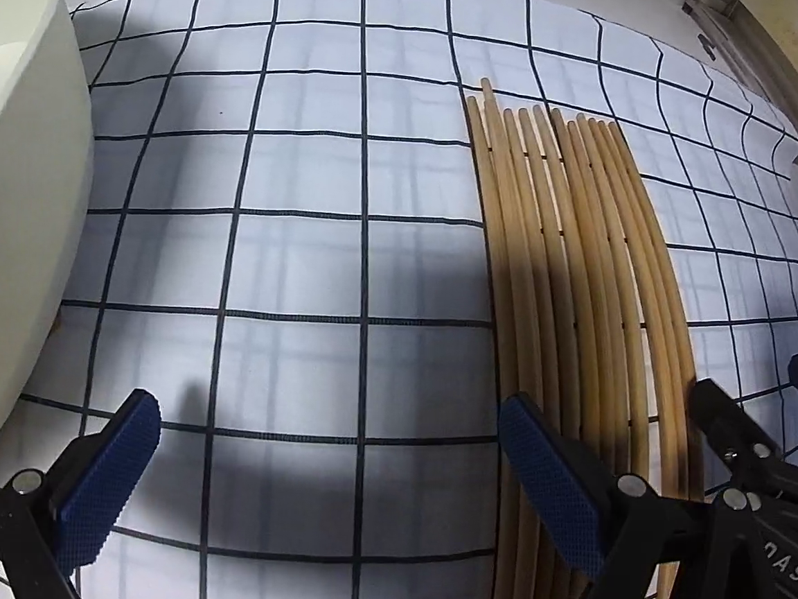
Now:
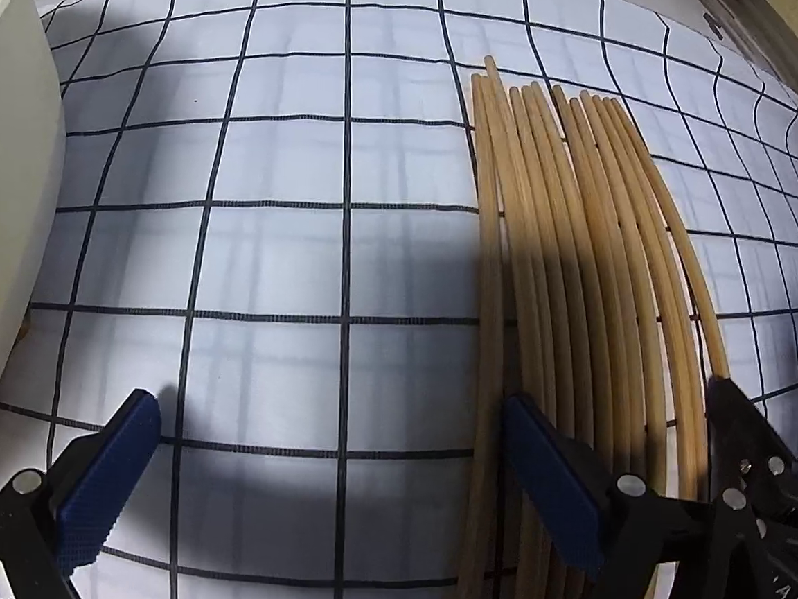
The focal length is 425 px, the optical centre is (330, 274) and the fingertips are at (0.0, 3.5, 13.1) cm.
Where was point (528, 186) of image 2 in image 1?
[523, 203]
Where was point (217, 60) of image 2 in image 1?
[239, 73]
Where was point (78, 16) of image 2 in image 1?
[99, 21]
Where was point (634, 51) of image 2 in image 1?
[629, 75]
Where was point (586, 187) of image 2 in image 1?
[579, 204]
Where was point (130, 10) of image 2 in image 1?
[151, 18]
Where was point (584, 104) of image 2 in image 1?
[580, 126]
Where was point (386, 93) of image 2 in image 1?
[399, 112]
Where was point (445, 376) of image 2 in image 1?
[452, 371]
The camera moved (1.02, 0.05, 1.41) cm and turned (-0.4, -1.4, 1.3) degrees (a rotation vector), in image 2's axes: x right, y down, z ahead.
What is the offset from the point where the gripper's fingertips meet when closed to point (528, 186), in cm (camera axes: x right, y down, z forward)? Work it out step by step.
Match in image 1: (523, 203)
Lens distortion: too large to triangulate
Depth by eye ~ 14.0 cm
Right of the camera ~ 7.2 cm
Down from the camera ~ -3.2 cm
Offset = (right, down, depth) - fingertips = (7.2, -3.2, 14.0) - (0.0, 3.5, 13.1) = (7.2, -6.7, 0.9) cm
Between the fingers? no
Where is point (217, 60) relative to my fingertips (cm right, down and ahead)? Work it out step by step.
Match in image 1: (239, 73)
Lens distortion: too large to triangulate
Depth by eye ~ 16.9 cm
Right of the camera ~ -5.1 cm
Down from the camera ~ -9.6 cm
Offset = (right, down, depth) - fingertips = (-5.1, -9.6, 16.9) - (0.0, 3.5, 13.1) = (-5.1, -13.1, 3.8) cm
Between the fingers? no
